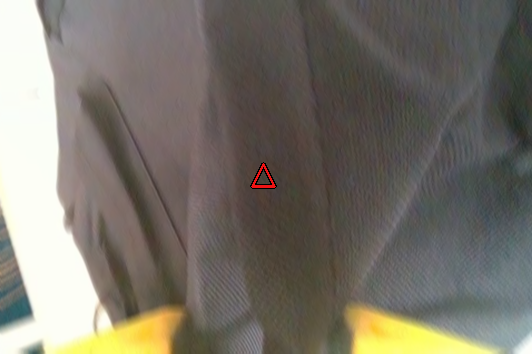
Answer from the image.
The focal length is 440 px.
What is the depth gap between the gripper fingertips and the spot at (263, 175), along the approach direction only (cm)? 1.1 cm
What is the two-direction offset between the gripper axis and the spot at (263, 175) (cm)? right: 0.0 cm, then up: 3.1 cm
